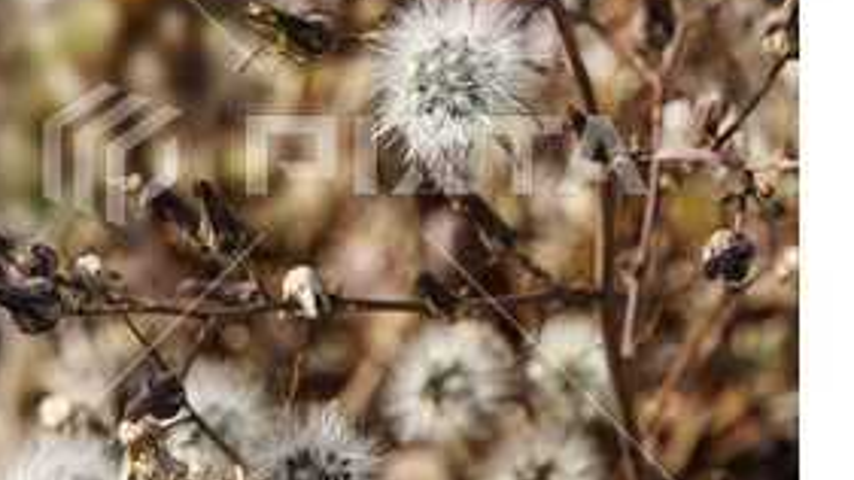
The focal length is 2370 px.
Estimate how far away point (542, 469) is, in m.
0.400
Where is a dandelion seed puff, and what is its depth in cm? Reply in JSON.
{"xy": [451, 77], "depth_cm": 32.5}
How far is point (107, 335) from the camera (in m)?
0.472
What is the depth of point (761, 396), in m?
0.446
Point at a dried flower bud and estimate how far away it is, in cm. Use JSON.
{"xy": [293, 28], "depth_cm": 32.4}
